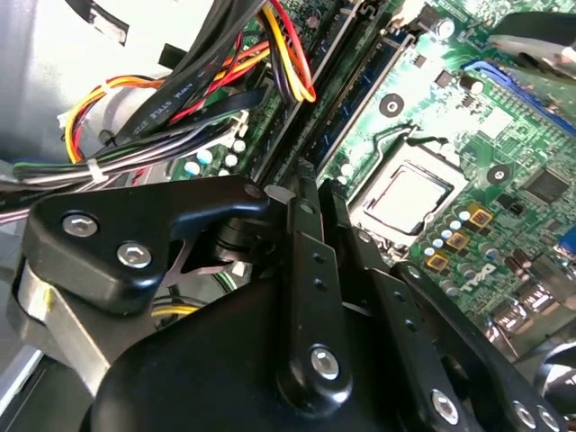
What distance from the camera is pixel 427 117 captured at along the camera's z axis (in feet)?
0.575

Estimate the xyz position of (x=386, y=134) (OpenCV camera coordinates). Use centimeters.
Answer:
(5.0, -4.0, 17.9)

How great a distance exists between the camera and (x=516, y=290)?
239mm

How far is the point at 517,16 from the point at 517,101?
6.1 centimetres

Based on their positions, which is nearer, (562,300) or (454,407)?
(454,407)

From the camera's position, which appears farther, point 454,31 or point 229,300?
point 454,31

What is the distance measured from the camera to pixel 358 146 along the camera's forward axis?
0.183 m

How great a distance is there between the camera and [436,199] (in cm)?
19.5

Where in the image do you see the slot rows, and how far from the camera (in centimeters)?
[360, 81], 15.8 centimeters

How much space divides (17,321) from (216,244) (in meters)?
0.051

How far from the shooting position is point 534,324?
234 millimetres

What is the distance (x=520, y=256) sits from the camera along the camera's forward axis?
0.222 meters

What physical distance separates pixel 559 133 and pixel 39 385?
0.316 m

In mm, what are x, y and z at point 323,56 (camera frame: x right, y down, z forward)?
(15, -64, 144)

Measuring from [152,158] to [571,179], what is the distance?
0.216 m

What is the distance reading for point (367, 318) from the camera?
9.1cm

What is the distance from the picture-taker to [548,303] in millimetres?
232

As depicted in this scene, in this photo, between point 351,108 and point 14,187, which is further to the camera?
point 351,108
